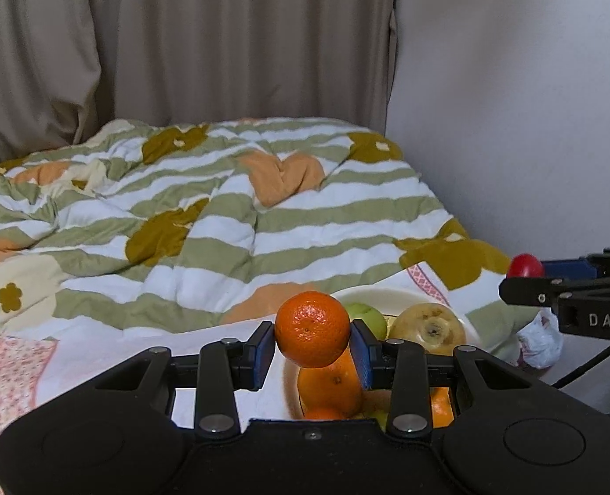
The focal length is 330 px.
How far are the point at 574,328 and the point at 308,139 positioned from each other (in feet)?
3.22

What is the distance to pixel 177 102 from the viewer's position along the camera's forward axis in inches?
44.88

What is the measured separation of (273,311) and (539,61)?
803 millimetres

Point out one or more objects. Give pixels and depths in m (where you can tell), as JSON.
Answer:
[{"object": "crumpled plastic bag", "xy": [539, 341], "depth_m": 0.612}, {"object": "white wall", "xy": [533, 102], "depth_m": 0.590}, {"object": "yellow pear-like fruit", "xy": [429, 328], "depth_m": 0.255}, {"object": "orange mandarin", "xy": [313, 328], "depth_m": 0.138}, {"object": "green fruit", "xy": [366, 314]}, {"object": "beige curtain", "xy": [180, 35], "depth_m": 0.948}]

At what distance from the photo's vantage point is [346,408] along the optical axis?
219 mm

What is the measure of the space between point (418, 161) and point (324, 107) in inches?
19.55

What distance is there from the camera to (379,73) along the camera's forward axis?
113.8 cm

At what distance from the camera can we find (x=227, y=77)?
1.11 m

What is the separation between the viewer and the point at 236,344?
0.11 meters

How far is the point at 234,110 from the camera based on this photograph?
121.7 centimetres

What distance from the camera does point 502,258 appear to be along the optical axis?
0.53m

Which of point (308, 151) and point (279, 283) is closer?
point (279, 283)

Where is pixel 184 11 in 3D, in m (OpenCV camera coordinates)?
(-0.431, -0.837, 0.882)

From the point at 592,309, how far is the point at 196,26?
1284 millimetres

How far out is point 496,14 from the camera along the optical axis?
1.932 ft

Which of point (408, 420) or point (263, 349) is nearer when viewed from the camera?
point (408, 420)

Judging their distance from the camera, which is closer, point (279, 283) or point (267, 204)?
point (279, 283)

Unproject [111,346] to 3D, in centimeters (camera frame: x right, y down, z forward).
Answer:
(-21.4, 10.8, 30.6)
